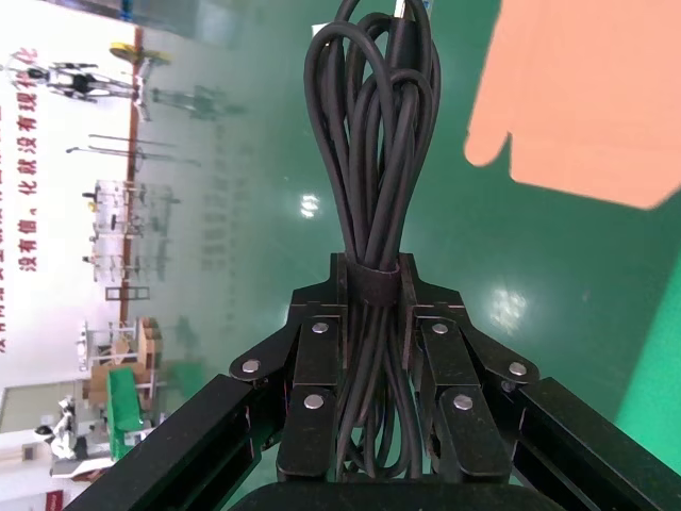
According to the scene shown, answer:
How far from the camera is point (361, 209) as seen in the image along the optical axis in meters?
0.15

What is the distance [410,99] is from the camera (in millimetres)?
132

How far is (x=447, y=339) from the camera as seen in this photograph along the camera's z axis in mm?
117

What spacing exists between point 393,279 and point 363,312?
0.01 meters

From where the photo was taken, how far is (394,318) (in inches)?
6.09

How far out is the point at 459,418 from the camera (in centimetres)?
8.9

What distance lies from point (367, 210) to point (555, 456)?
86 mm

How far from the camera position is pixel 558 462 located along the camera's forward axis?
3.66 inches

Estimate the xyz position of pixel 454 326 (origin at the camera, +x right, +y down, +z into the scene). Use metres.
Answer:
(0.031, 0.019, 0.123)

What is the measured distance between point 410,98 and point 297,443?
0.10 m

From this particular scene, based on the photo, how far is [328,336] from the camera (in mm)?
119

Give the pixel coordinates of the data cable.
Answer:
(374, 138)

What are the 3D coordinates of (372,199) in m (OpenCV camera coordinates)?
(0.010, -0.018, 0.146)

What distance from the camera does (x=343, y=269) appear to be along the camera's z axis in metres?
0.16
